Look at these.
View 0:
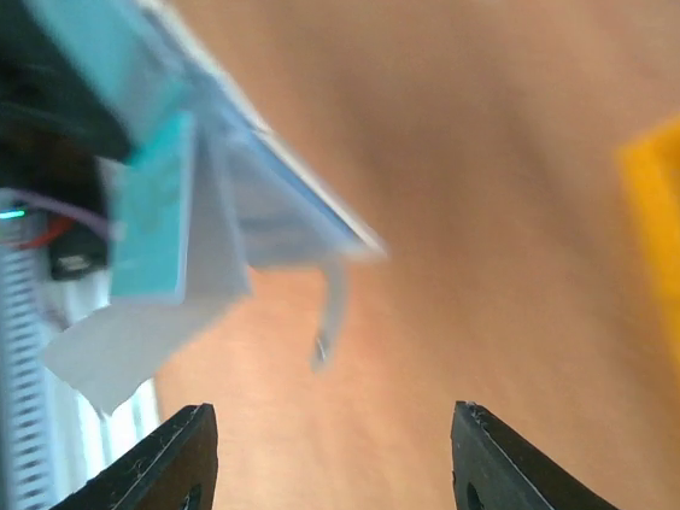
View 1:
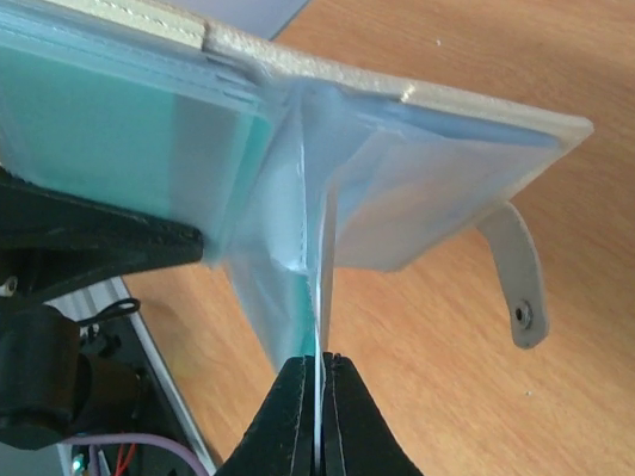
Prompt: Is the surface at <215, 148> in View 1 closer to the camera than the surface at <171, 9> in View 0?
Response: yes

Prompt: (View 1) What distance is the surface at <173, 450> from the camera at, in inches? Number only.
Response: 14.8

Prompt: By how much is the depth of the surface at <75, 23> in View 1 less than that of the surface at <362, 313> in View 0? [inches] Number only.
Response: 11.5

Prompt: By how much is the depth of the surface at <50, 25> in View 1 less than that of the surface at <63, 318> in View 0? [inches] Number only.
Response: 13.2

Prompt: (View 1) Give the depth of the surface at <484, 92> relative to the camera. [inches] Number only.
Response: 15.4

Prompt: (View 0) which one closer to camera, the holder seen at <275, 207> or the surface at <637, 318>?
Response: holder seen at <275, 207>

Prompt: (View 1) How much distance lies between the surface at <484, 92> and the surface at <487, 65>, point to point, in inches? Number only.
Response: 1.1

